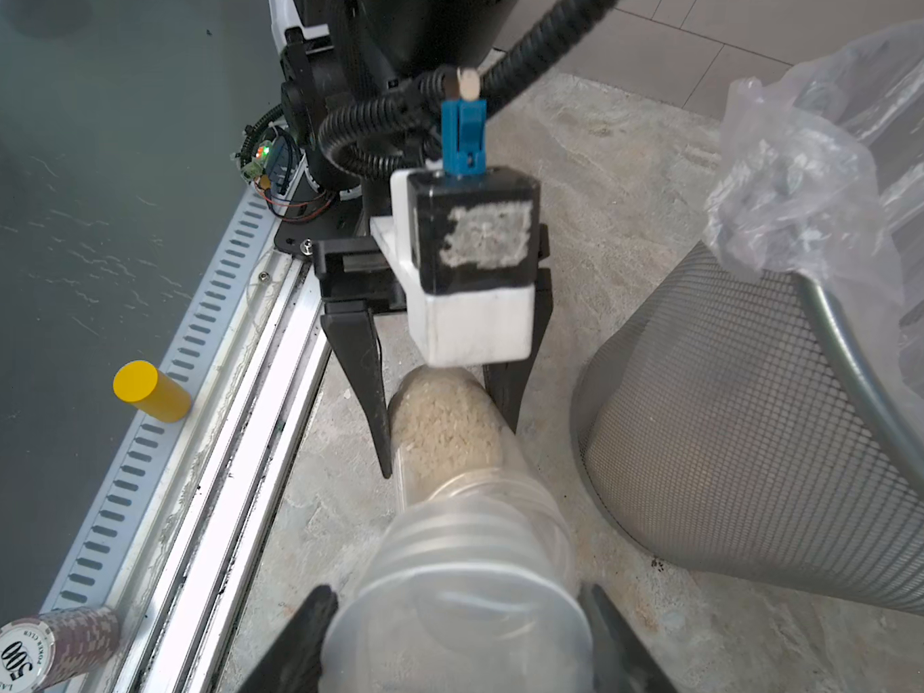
A horizontal line sweeps down the photo from the top edge. Which of the lid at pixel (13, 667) or the plastic liner does it touch first?
(A) the lid
(B) the plastic liner
(B) the plastic liner

Which way does the lid slide in the picture if it's pulled toward the plastic liner, left or right?
(A) left
(B) right
(B) right

If rows were numbered upward starting from the bottom edge, which of the yellow cylinder at pixel (144, 387) or the lid would be in a higher-numbered row?
(A) the yellow cylinder
(B) the lid
(A) the yellow cylinder

Suppose a robot must pull the lid, not push it, so it ends up further off-centre in the image. Which side of the lid should the gripper hold, right or left?
(A) right
(B) left
(B) left

Does nudging the plastic liner on its left side, as the camera sees it, move it closer or farther, relative to the yellow cylinder at pixel (144, 387)?
(A) closer
(B) farther
(B) farther

If a scanner read this picture from top to bottom, which of the yellow cylinder at pixel (144, 387) or the plastic liner would get scanned last?
(A) the plastic liner
(B) the yellow cylinder
(B) the yellow cylinder

